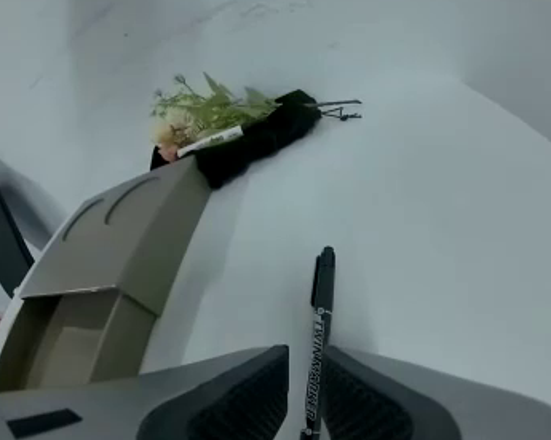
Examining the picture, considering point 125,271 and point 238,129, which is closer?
point 125,271

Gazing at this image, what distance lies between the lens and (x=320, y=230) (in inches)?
8.07

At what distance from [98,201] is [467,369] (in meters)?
0.446

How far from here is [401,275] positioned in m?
0.149

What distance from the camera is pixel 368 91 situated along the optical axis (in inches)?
14.89

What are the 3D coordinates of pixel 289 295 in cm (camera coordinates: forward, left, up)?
(17.1, -1.0, -5.6)

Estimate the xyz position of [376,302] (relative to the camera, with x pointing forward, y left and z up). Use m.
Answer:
(0.144, -0.065, -0.054)

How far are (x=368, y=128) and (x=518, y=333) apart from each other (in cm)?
28.1

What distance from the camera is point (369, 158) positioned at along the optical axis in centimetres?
25.0

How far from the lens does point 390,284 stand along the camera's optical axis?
14.8 centimetres

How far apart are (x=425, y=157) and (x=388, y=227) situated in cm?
10.6

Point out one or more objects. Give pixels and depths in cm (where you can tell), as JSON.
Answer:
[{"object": "white desk", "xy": [478, 239], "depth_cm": 14.0}, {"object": "black marker pen", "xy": [313, 351]}]

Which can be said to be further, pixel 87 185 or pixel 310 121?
pixel 87 185

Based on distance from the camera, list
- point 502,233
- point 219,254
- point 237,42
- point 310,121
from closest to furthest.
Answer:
point 502,233
point 219,254
point 310,121
point 237,42

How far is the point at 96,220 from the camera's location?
27.3 centimetres

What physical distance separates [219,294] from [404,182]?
0.196m

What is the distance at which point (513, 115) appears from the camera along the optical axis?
21.7 centimetres

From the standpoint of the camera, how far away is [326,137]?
31.3 cm
